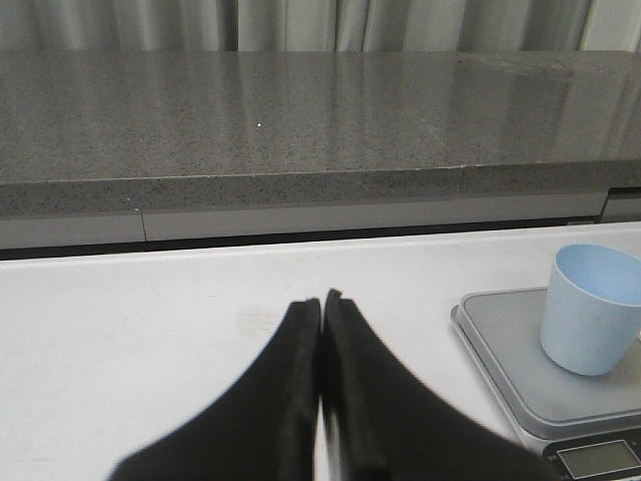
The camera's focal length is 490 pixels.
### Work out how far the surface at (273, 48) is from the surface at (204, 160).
approximately 613 mm

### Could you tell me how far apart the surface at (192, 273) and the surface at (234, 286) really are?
approximately 53 mm

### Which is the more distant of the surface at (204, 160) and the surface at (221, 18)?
the surface at (221, 18)

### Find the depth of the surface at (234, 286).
approximately 530 mm

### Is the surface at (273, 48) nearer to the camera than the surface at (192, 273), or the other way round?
the surface at (192, 273)

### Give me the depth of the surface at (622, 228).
approximately 652 mm

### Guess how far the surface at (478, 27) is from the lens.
approximately 1163 mm

